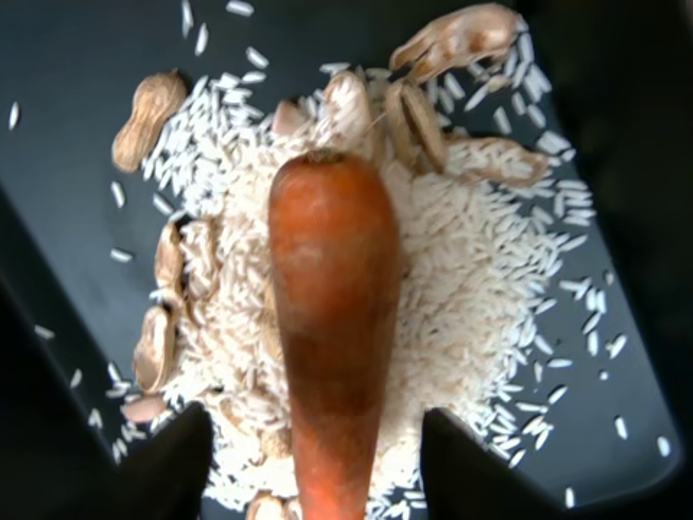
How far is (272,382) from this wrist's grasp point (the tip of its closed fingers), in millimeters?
42

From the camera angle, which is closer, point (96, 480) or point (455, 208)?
point (455, 208)

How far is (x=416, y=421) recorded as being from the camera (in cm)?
13.8

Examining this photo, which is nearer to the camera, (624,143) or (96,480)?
(624,143)

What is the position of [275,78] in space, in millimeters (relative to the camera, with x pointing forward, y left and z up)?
(120, 19, 47)

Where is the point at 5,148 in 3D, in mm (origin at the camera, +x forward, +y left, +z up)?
(131, 101, 33)

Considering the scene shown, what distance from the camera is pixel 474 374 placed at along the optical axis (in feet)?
0.44

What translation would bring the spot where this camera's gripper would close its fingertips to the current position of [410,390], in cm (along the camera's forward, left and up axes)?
(4.0, -2.5, -0.3)

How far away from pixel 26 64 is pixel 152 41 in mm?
39

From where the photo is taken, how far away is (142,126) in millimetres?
123

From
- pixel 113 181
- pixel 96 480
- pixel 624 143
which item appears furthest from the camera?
pixel 96 480

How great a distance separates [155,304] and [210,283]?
21 millimetres

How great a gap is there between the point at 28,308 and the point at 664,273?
17.7 centimetres

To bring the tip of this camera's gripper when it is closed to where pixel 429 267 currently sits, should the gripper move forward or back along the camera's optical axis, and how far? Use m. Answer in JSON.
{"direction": "forward", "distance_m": 0.030}

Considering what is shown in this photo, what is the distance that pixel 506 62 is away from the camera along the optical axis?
4.52 inches

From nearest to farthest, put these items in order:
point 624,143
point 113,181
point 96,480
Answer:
point 624,143 < point 113,181 < point 96,480

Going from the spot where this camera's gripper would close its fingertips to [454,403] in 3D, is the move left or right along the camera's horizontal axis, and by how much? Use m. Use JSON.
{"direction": "right", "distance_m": 0.037}

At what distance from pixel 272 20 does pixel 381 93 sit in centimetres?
3.3

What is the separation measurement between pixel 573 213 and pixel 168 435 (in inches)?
4.19

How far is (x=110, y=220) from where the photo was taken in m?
0.13

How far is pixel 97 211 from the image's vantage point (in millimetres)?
133

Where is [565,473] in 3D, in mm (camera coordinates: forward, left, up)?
(140, -64, -62)

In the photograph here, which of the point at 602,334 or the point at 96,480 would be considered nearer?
the point at 602,334

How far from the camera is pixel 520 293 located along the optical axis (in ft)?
0.42

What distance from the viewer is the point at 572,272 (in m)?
0.12

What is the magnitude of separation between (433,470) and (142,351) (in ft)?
0.31

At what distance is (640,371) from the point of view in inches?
5.15
